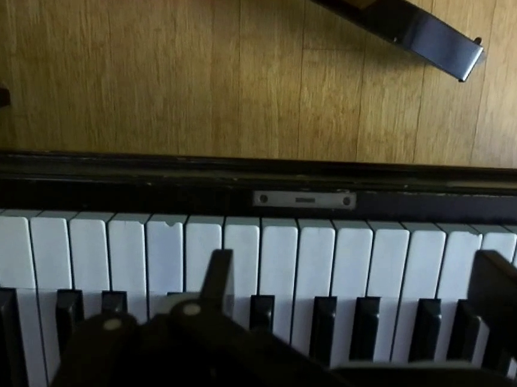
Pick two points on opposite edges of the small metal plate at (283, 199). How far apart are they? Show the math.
Actual span ~ 6.7 cm
Edge pixels: (253, 199), (356, 201)
Span in the image = sqrt((356 - 253)**2 + (201 - 199)**2) = 103 px
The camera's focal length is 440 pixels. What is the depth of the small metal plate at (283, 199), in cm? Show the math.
Distance = focal length * actual span / span in the image = 440 * 6.7 / 103 = 28.6 cm
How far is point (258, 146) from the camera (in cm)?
97.6
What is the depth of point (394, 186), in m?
0.290
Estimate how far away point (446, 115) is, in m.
0.969
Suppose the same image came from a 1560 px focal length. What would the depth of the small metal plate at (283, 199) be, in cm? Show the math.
Distance = focal length * actual span / span in the image = 1560 * 6.7 / 103 = 101.5 cm
